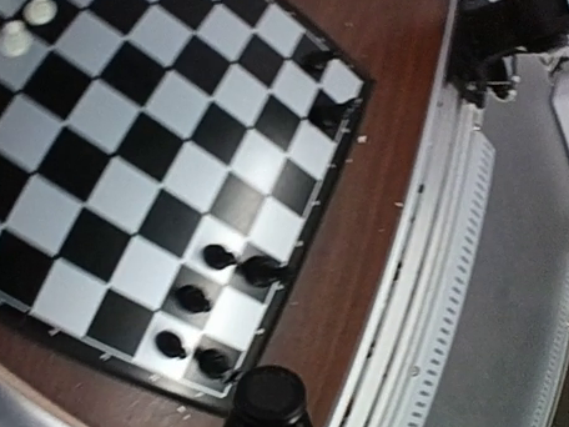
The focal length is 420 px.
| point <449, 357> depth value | 398 millimeters. |
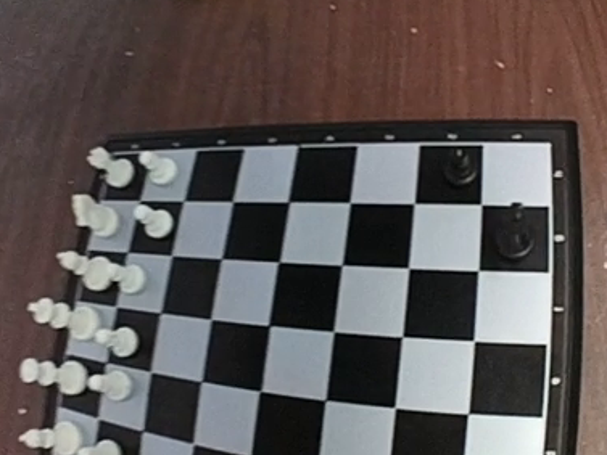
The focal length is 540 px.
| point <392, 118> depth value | 290 millimeters. |
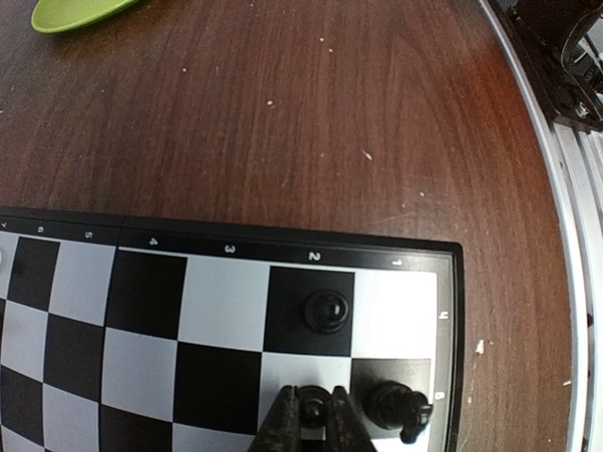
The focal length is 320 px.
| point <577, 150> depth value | 165 millimeters. |
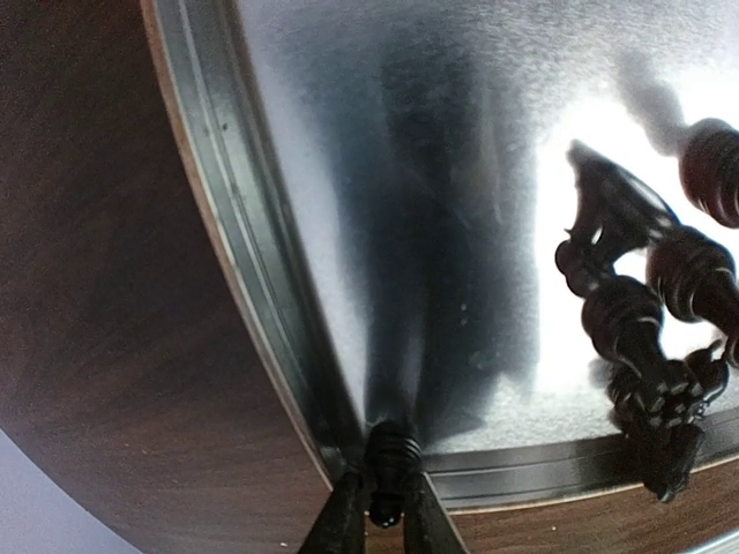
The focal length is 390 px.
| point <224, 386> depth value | 101 millimeters. |
